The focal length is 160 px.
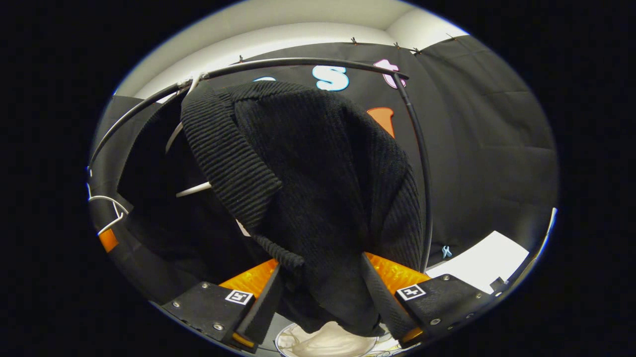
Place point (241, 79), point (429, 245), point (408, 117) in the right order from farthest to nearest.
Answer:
1. point (408, 117)
2. point (241, 79)
3. point (429, 245)

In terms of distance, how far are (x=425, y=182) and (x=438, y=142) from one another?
892mm

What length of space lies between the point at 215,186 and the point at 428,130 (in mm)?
1234

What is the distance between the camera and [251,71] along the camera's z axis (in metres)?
0.731

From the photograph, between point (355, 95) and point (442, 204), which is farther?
point (442, 204)

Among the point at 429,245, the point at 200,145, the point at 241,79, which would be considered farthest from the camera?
the point at 241,79

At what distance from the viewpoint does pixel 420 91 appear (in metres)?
0.834

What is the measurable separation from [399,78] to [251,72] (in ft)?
3.115

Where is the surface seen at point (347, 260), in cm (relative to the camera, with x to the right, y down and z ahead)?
(2.6, 8.3, 13.0)

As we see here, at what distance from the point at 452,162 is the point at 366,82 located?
0.960m

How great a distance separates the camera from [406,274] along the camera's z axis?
0.276ft

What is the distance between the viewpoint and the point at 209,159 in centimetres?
8.9

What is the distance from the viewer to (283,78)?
0.760 meters

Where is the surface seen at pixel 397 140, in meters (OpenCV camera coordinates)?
(0.499, -0.306, 0.894)

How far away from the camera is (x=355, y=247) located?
132mm

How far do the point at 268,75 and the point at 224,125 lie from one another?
3.305ft

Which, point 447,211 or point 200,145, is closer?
point 200,145

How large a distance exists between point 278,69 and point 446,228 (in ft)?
6.296

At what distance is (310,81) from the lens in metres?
0.779

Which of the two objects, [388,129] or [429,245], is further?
[388,129]

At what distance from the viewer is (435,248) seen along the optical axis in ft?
3.374

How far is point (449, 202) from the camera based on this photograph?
38.11 inches

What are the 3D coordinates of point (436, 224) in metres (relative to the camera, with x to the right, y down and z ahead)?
(0.949, 0.389, 0.987)
